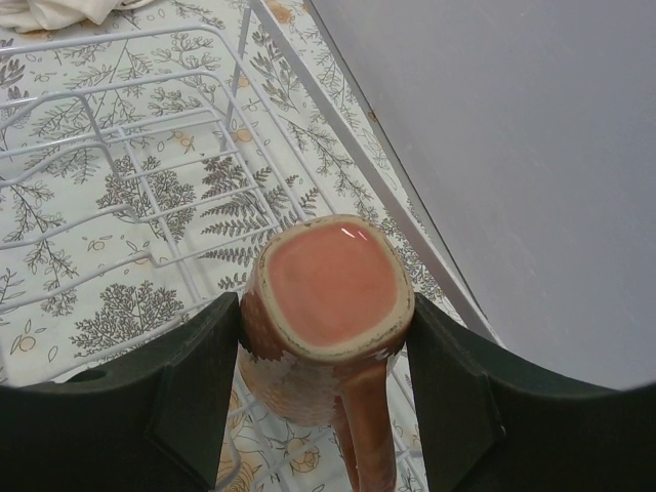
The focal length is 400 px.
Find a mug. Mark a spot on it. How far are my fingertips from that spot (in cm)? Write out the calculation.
Where the fingertips would meet: at (324, 302), depth ≈ 14.9 cm
Mug: at (329, 297), depth ≈ 11.2 cm
Forward = object depth - fingertip depth = 11.2 - 14.9 = -3.7 cm
Right of the fingertips ≈ 0.2 cm
Down from the fingertips ≈ -0.6 cm
Total distance = sqrt(forward^2 + right^2 + down^2) = sqrt((-3.7)^2 + 0.2^2 + (-0.6)^2) = 3.8 cm
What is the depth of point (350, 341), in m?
0.11
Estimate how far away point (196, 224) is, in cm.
26.4
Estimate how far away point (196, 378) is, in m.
0.10
